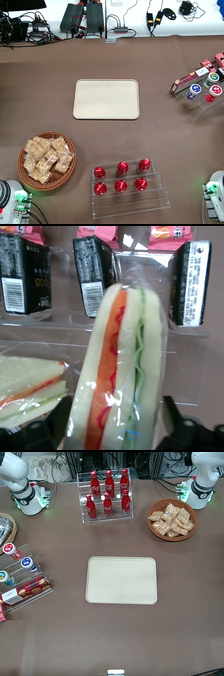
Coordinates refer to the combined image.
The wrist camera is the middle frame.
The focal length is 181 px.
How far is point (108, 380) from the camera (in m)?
0.111
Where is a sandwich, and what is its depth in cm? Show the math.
Pixel: (118, 376)
Endpoints: (83, 365), (162, 379)
Size in pixels = sqrt((162 - 83)**2 + (379 - 365)**2) = 80 px
True size ~ 5.2 cm
Distance from the camera = focal length * true size / size in pixels = 181 * 5.2 / 80 = 11.8 cm
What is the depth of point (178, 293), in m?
0.168
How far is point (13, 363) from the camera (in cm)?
17.0
